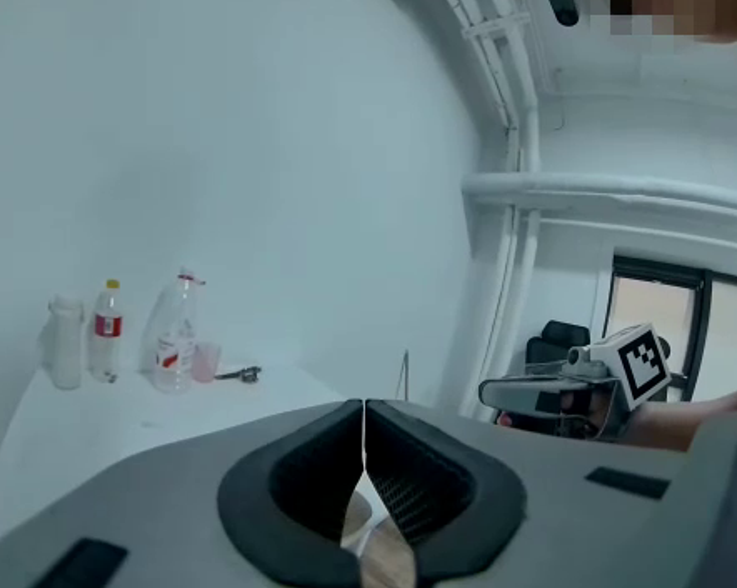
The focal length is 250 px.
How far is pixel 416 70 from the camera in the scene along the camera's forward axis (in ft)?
3.713

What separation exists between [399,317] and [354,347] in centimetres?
36.7

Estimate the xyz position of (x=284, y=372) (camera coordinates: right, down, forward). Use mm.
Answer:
(-301, 285, 863)

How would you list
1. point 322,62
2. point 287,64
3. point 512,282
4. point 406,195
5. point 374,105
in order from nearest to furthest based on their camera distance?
point 287,64
point 322,62
point 374,105
point 406,195
point 512,282

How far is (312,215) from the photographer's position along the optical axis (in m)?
0.869

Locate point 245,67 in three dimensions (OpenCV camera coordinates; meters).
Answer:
(-0.369, -0.678, 0.540)

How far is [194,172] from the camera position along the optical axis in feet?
1.765

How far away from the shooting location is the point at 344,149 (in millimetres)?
903

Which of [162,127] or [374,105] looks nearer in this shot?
[162,127]

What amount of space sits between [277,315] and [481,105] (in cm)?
253.6

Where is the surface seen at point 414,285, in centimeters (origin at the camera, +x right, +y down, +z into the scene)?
(27.6, -4.9, 149.5)

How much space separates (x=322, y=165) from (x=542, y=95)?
93.36 inches

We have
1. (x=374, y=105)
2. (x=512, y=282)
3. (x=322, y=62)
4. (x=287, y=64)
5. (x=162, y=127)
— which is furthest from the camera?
(x=512, y=282)

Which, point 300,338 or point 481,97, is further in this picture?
point 481,97

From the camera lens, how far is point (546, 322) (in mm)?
1770

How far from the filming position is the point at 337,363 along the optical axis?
1126 millimetres

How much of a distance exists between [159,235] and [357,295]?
79.9cm

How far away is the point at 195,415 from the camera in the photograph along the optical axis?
483mm

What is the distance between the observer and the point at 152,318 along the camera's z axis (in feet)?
1.775

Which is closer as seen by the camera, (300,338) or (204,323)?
(204,323)

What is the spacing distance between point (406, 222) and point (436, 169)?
0.486m

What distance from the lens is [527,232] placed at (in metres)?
1.767

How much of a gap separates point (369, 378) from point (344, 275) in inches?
24.24
